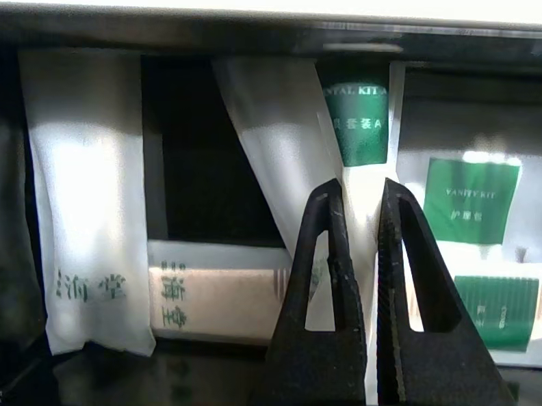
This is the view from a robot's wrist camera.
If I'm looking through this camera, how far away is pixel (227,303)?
16.3cm.
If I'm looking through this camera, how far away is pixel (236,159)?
15.3cm.
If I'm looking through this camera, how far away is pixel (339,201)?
12.0cm.
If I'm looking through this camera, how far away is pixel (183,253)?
16.2cm.
